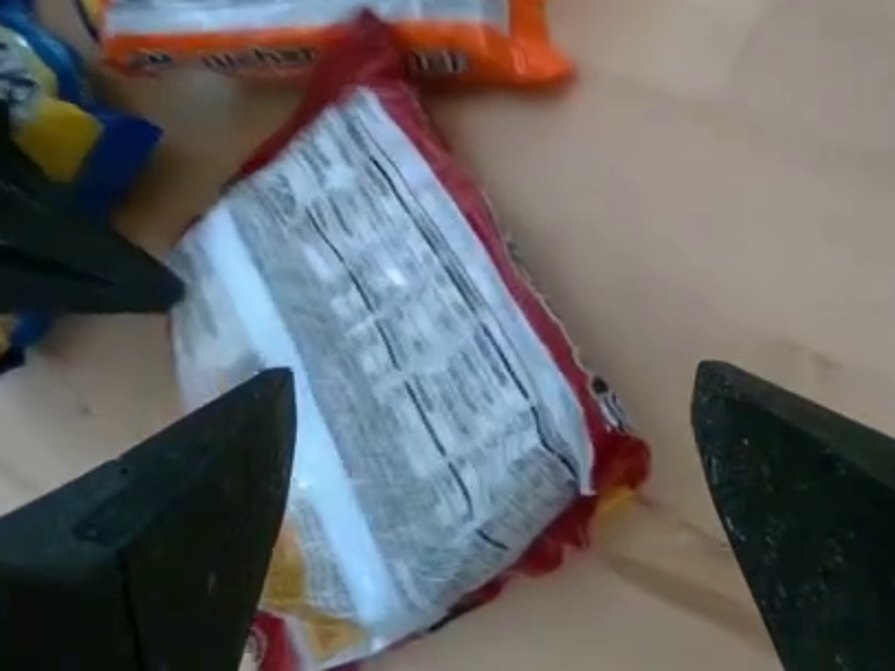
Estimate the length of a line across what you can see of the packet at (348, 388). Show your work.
Real size ≈ 12.3 cm
Edge pixels: (228, 190), (480, 604)
Size in pixels = √((480 − 228)² + (604 − 190)²) = 485 px
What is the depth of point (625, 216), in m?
0.176
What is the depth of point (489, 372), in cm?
15.7
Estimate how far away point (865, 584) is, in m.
0.071
